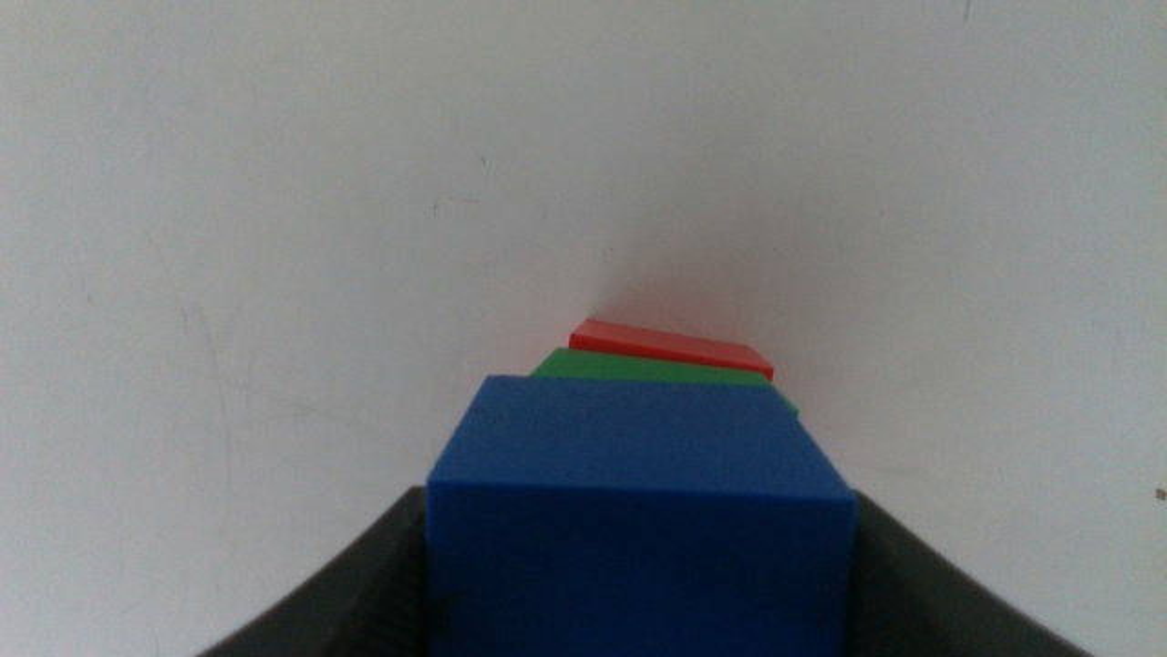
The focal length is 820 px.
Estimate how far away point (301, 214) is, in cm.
24.9
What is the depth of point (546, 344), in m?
0.248
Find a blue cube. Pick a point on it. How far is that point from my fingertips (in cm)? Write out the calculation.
Where the fingertips would meet: at (622, 555), depth ~ 11.9 cm
Blue cube: at (642, 502), depth ~ 9.8 cm
Forward = object depth - fingertip depth = 9.8 - 11.9 = -2.1 cm
Right of the fingertips ~ 0.1 cm
Down from the fingertips ~ -1.2 cm
Total distance = sqrt(forward**2 + right**2 + down**2) = sqrt((-2.1)**2 + 0.1**2 + (-1.2)**2) = 2.4 cm
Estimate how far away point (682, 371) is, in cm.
20.4
